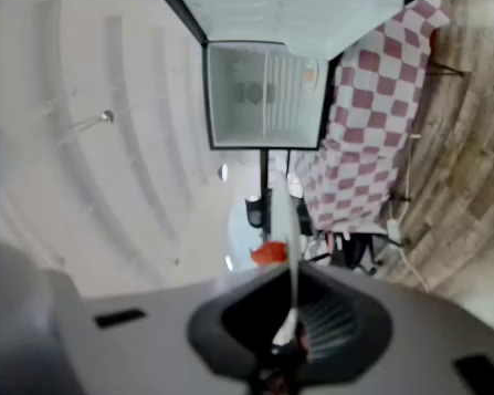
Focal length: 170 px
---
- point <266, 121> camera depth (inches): 30.2
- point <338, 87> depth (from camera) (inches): 17.3
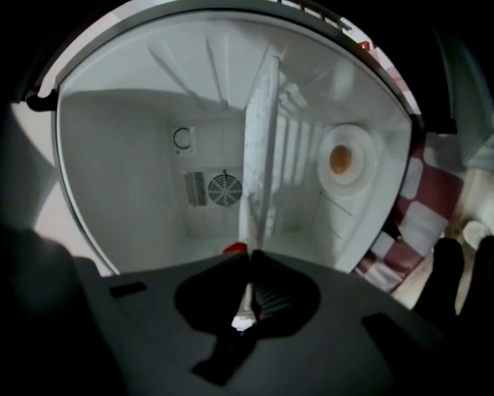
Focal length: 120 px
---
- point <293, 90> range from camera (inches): 4.2
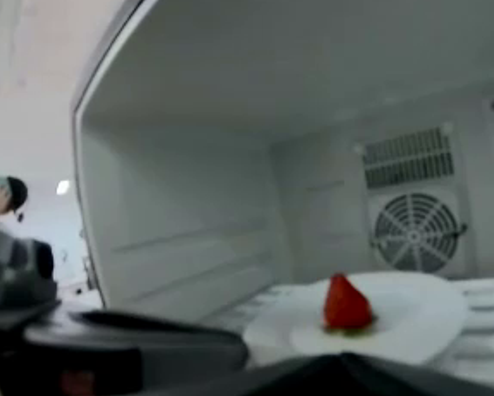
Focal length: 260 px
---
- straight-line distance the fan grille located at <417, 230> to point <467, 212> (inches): 1.9
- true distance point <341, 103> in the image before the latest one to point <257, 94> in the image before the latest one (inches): 4.7
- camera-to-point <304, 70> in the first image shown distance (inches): 23.3
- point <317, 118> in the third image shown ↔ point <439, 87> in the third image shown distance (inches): 4.7
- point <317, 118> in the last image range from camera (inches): 9.9
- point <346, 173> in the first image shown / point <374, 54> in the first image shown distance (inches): 17.5
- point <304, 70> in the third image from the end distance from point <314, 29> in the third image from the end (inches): 15.1
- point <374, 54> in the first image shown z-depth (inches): 11.7
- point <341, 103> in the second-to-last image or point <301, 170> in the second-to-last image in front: point <341, 103> in the second-to-last image
